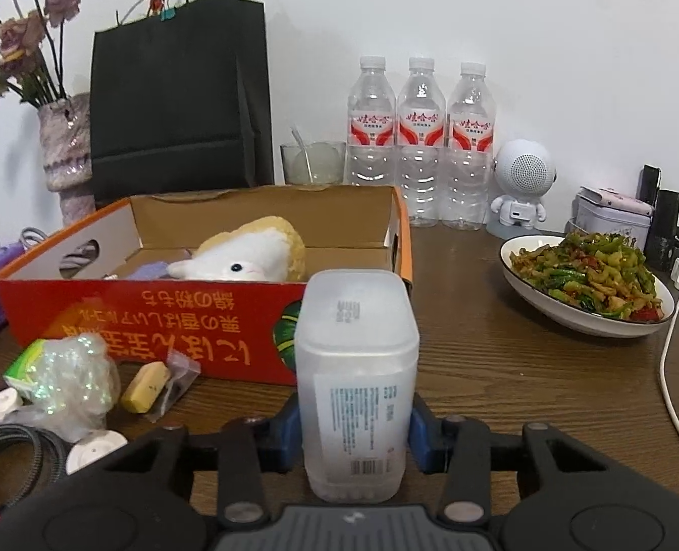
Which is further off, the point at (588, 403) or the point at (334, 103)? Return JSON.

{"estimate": "point at (334, 103)"}

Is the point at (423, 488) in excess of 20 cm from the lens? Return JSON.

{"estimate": false}

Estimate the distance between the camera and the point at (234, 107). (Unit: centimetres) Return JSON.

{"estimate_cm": 39.5}

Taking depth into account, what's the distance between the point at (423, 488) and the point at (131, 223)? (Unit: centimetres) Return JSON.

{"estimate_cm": 43.6}

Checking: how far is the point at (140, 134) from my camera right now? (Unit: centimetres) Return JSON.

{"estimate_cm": 42.9}

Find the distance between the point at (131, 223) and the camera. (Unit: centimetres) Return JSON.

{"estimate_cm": 41.8}

